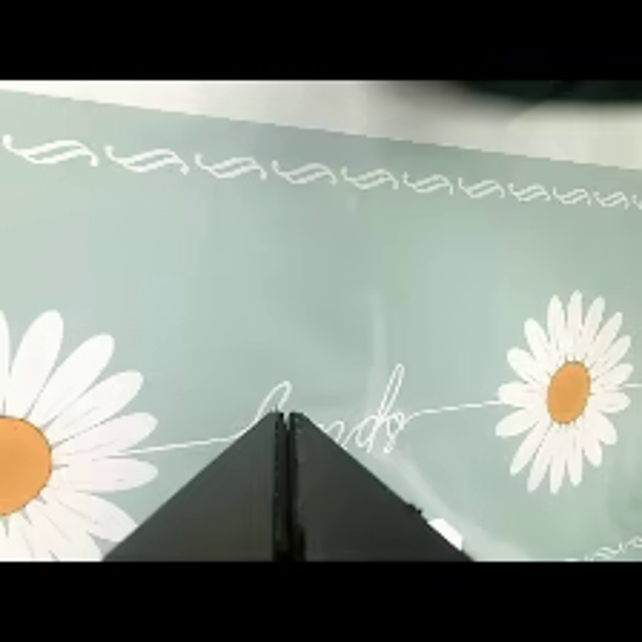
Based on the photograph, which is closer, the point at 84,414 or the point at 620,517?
the point at 84,414

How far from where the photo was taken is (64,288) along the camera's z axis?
258 mm

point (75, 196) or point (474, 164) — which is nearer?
point (75, 196)

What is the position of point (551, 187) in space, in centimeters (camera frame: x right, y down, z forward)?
(14.1, -8.1, 38.4)

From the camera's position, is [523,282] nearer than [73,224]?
No

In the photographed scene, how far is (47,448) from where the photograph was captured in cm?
26.3

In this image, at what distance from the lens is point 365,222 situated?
324 mm

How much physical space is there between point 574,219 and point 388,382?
0.509 feet

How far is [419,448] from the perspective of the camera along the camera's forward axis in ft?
1.18

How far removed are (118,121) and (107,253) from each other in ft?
0.16

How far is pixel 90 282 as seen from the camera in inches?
10.35

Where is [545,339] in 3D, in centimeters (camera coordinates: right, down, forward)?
(14.3, 0.4, 39.8)

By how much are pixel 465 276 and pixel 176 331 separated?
160 millimetres

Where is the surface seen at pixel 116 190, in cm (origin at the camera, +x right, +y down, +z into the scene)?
(-7.0, -5.4, 26.3)

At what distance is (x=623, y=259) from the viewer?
1.392 feet

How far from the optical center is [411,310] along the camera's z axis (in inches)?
13.57

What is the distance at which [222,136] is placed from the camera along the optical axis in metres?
0.28

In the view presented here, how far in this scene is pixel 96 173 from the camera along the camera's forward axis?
0.26 meters

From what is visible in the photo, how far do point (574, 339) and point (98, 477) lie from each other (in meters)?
0.28

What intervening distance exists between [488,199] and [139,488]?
0.744 feet

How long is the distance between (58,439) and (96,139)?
4.53 inches
